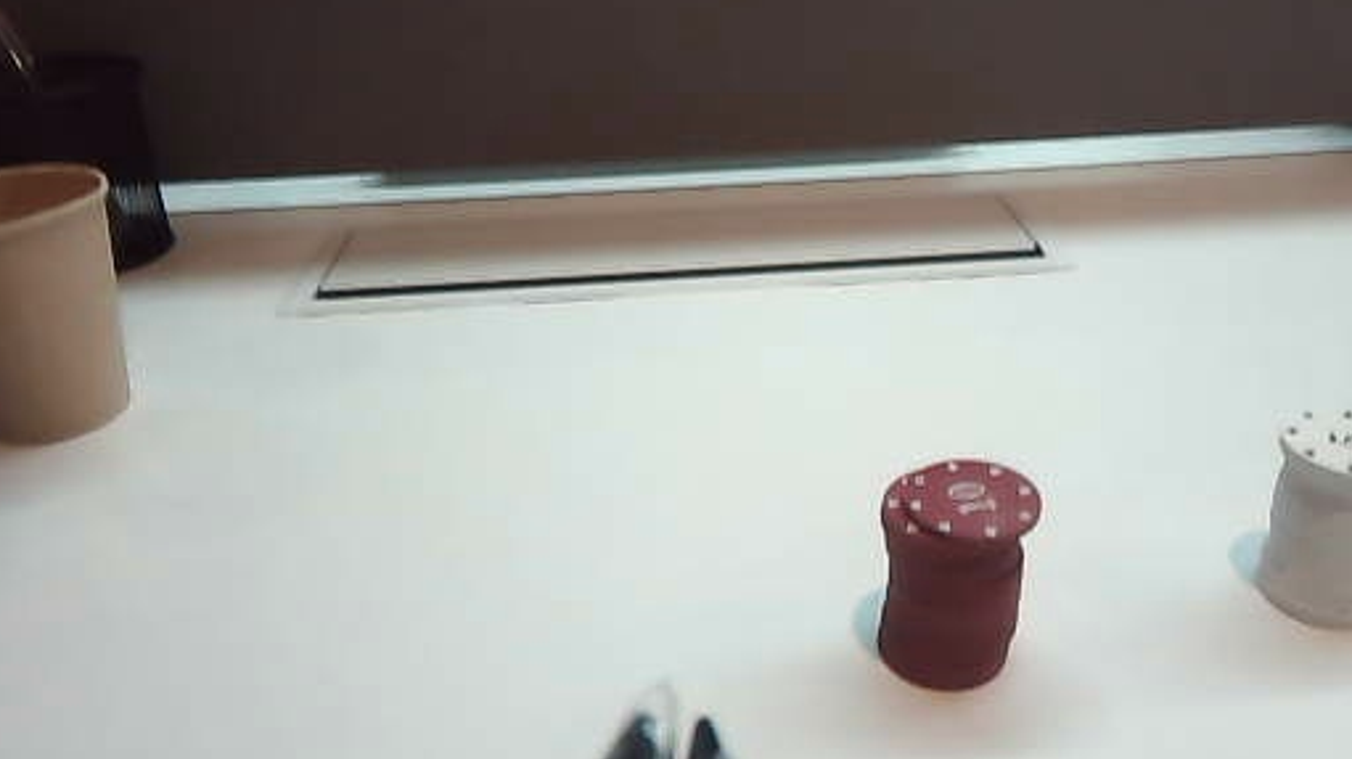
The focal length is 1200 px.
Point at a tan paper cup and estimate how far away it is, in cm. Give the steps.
Position in the image: (22, 302)
Edges: (4, 170), (36, 443)
Apparent size = √((36 - 4)² + (443 - 170)²) = 275 px
Physical size ≈ 11.4 cm
Distance from the camera = focal length · physical size / apparent size = 1200 · 11.4 / 275 = 49.7 cm
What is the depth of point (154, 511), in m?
0.436
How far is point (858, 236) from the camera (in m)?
0.663
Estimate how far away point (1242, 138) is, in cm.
79.9
